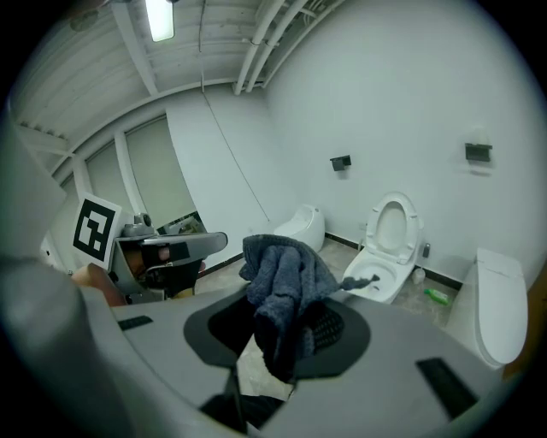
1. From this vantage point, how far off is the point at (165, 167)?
Its depth is about 141 centimeters.
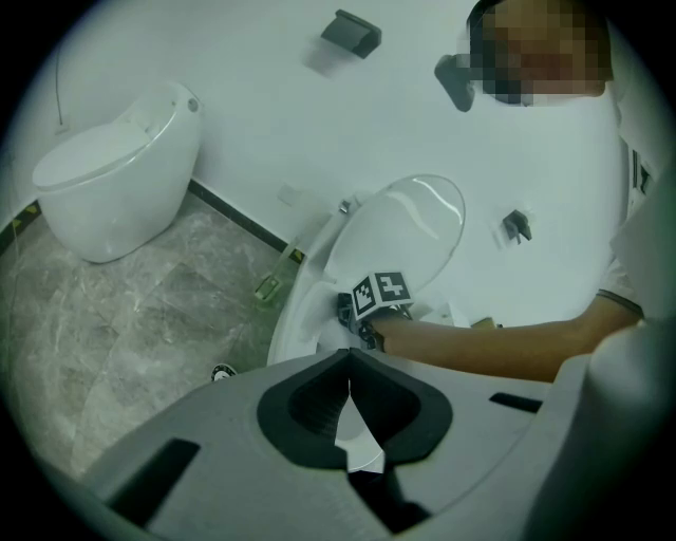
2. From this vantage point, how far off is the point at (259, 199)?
Its depth is about 73 centimeters.
